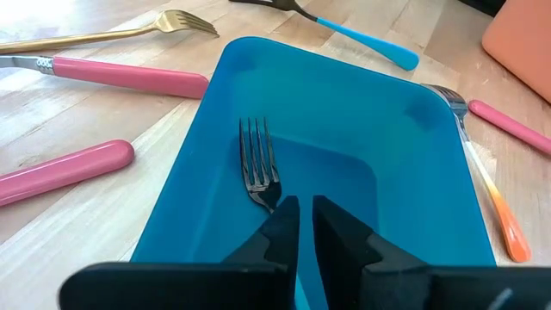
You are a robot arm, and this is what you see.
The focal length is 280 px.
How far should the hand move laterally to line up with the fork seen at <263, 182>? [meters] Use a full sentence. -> Compared with the fingertips, the fork seen at <263, 182> sits off to the side by 0.020 meters to the left.
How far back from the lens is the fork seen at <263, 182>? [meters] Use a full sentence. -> The distance from the camera to the fork seen at <263, 182> is 0.173 meters.
